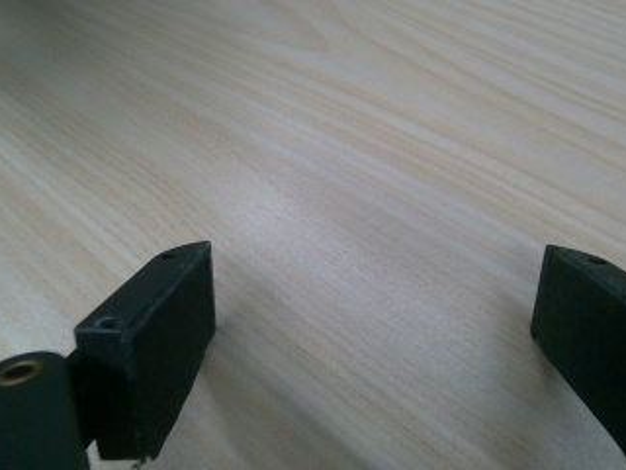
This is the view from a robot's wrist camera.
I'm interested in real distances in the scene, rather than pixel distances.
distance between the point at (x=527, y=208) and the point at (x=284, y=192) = 7.0 cm
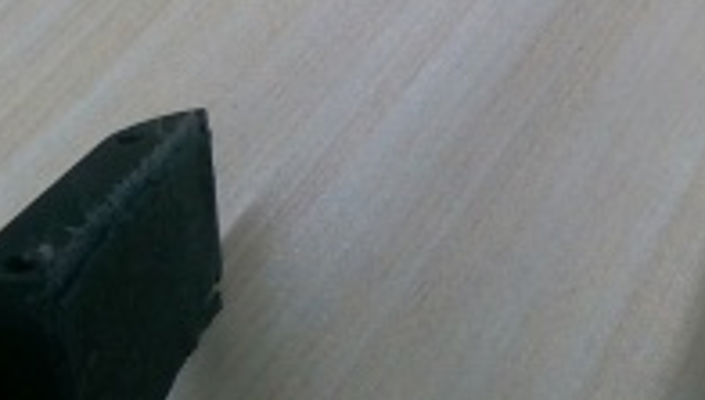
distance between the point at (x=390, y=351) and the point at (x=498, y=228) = 2.2 cm
